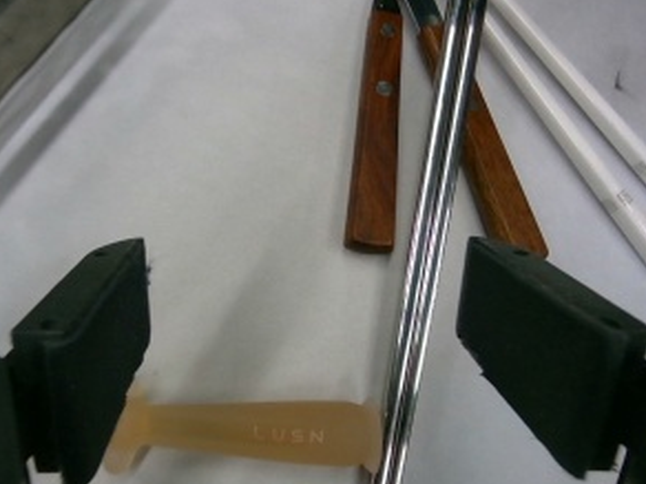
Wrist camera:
Checking point (226, 208) against the pale plastic spoon handle at (275, 434), the farther from the camera turns out to be point (226, 208).
In camera coordinates, the wooden-handled knives at (374, 135) have a depth of 173 millimeters.
From where the picture was taken, the steel chopsticks at (430, 235) are about 176 millimeters away.
Point (124, 208) appears at a camera distance of 158 millimeters.
From the look of it, point (461, 246) is 179 millimeters from the camera.
Relative to the camera, point (25, 219) sits at a depth of 150 millimeters.
Relative to the camera, point (288, 200) sits at a depth of 171 millimeters.
